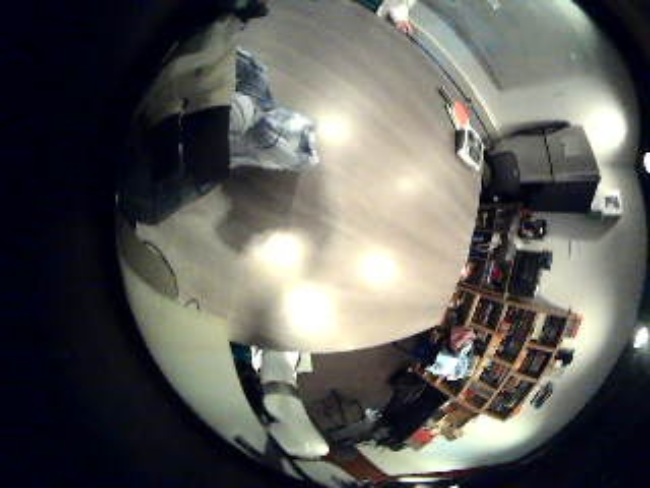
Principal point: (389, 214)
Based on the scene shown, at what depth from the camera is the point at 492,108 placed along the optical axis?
4.467ft

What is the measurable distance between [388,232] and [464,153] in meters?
0.437

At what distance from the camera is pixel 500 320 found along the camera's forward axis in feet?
4.080

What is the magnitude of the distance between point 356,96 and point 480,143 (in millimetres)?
576

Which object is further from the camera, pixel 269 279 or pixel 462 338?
pixel 462 338

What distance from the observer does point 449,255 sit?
1.771 feet

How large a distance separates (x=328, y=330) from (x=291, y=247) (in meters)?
0.214

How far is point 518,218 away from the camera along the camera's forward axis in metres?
1.617

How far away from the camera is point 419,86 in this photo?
0.450 metres

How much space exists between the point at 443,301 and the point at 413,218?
0.381 metres

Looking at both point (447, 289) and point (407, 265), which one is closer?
point (407, 265)

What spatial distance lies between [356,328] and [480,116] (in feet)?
7.555

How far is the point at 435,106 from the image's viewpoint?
0.499 meters

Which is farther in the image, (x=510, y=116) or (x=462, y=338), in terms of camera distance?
(x=510, y=116)

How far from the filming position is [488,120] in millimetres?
1532

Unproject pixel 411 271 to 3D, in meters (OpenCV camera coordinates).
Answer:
(0.062, 0.165, 0.427)

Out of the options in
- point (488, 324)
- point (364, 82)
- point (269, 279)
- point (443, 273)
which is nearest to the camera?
point (269, 279)

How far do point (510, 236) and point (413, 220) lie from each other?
170.8 cm

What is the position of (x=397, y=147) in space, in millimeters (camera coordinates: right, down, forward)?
(19, -182, 391)

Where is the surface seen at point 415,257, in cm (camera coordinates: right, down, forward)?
(7.5, 12.4, 43.5)

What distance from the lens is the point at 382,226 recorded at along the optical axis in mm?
370

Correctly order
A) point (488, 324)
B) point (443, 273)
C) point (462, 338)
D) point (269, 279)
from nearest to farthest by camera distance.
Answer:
point (269, 279)
point (443, 273)
point (462, 338)
point (488, 324)

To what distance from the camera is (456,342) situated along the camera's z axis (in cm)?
104.1
